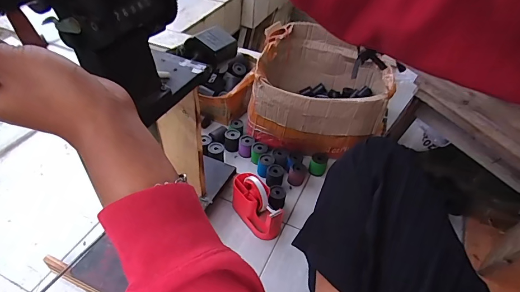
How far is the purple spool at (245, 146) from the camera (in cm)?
93.6
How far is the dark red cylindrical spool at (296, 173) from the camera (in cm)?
87.4
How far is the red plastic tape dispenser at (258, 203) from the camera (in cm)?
76.4
